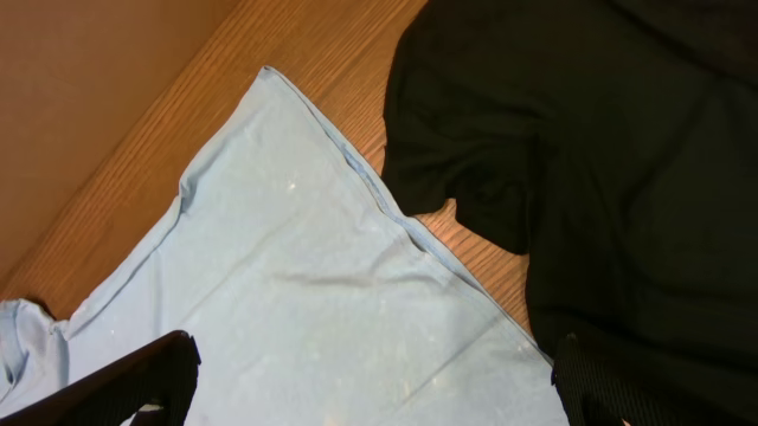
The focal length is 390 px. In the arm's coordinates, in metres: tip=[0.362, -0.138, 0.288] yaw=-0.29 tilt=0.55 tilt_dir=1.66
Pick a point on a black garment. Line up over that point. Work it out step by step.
Black garment: pixel (572, 105)
Spot straight below the gripper: (442, 269)
Gap right in the picture ≈ 0.121 m
Gap up in the picture ≈ 0.153 m
Picture right, in the arm's axes = (cos(yaw), sin(yaw)) = (cos(-0.29), sin(-0.29)) = (0.958, -0.286)
Picture up, in the arm's axes = (-sin(yaw), cos(yaw)) = (0.286, 0.958)
Move = gap right × picture right + gap up × picture up = 0.121 × (0.958, -0.286) + 0.153 × (0.286, 0.958) = (0.160, 0.112) m
Goal = tip + move = (0.362, -0.138) + (0.160, 0.112) = (0.522, -0.026) m
Length of the move = √(0.160² + 0.112²) = 0.195 m
Lined up to begin with (within 0.02 m)? 0.195 ≥ 0.02, so no
